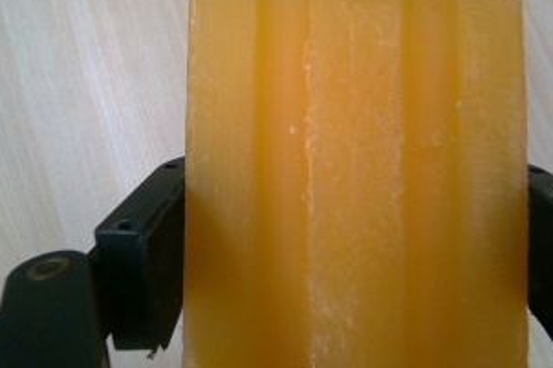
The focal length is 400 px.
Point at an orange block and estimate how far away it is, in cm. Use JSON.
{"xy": [354, 169], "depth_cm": 7.6}
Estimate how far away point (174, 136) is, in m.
0.19
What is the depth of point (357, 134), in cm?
7.6
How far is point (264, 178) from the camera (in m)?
0.08
